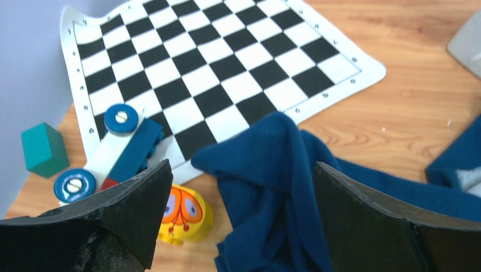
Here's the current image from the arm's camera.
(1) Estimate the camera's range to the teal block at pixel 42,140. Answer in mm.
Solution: 244 mm or so.
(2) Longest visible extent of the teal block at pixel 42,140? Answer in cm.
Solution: Best guess, 5.6 cm.
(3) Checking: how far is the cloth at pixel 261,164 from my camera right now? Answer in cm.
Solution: Close to 19.3 cm.
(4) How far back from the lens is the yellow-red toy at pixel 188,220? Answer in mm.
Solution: I'd say 187 mm.
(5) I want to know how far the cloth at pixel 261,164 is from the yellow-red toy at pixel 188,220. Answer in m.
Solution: approx 0.071 m
